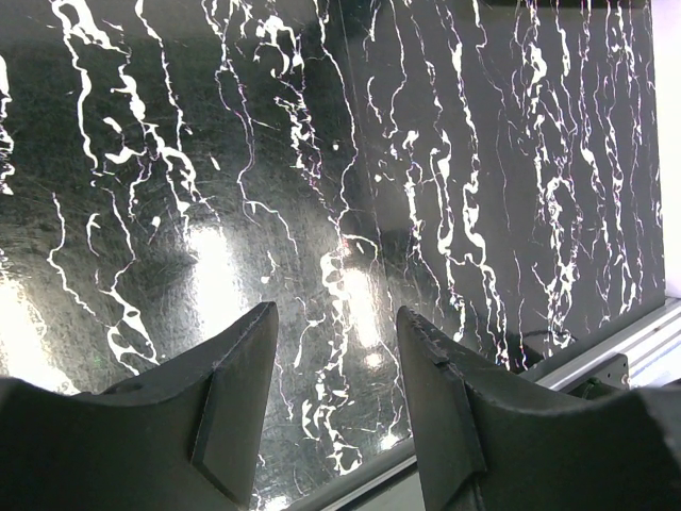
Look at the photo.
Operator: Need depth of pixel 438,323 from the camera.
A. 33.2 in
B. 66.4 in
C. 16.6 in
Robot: C
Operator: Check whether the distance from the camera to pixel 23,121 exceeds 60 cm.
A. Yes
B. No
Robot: B
